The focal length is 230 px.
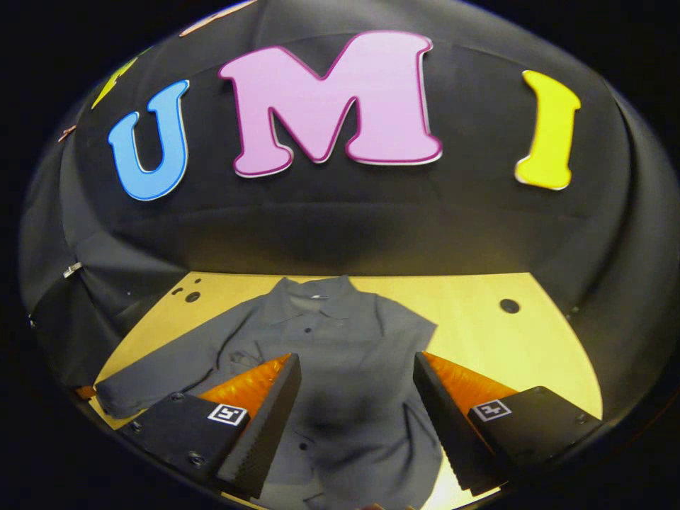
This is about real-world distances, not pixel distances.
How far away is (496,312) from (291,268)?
0.52m

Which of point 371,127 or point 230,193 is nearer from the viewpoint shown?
point 371,127

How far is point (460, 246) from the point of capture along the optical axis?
0.46 meters

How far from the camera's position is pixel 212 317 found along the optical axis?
496mm

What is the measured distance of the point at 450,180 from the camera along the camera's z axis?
1.153ft

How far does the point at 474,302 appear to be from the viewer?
44.8 centimetres

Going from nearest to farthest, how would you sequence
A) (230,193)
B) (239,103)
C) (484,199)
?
1. (239,103)
2. (484,199)
3. (230,193)

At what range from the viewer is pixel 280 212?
440mm

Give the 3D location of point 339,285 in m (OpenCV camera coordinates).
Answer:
(-0.001, 0.085, 0.546)

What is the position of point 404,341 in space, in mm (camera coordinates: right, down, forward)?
(115, 176, 370)

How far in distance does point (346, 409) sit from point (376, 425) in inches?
2.08

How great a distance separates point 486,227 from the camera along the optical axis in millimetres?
412

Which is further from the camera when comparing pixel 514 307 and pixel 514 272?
pixel 514 272

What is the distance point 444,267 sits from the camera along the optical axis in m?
0.52

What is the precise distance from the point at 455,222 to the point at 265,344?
18.56 inches

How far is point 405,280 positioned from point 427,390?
0.48m

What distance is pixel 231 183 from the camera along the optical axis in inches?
15.48

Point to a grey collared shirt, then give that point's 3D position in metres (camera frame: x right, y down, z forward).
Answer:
(348, 333), at (0.016, 0.172, 0.415)

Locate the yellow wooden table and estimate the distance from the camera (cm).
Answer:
[483,333], 35.8 cm
